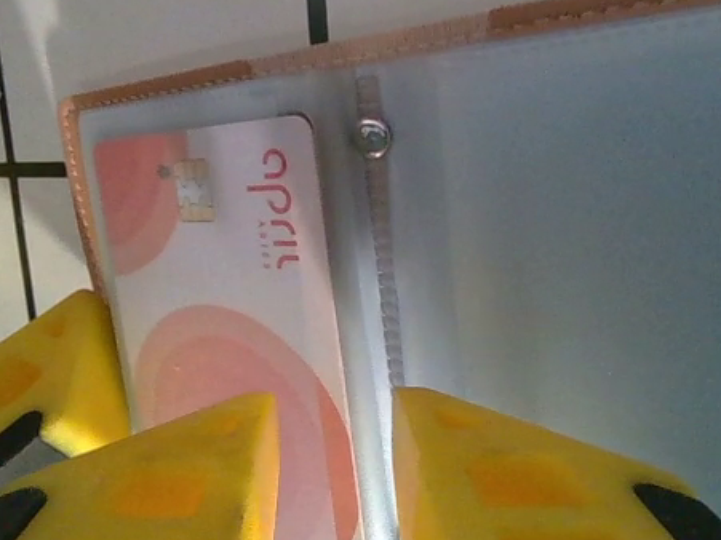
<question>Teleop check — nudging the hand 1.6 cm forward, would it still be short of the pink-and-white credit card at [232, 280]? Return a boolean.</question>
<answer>true</answer>
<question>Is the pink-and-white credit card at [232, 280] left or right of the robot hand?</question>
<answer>left</answer>
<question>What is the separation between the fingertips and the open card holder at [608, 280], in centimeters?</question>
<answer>4.4 cm</answer>
